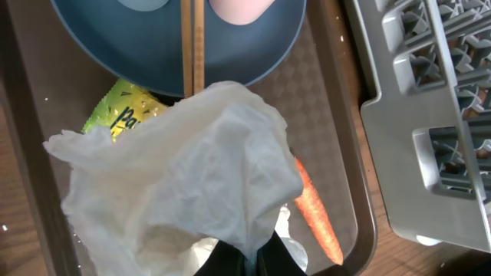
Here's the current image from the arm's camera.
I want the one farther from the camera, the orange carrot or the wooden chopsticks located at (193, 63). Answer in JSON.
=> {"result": "orange carrot"}
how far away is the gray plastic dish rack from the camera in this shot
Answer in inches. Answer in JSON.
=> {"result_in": 8.4}
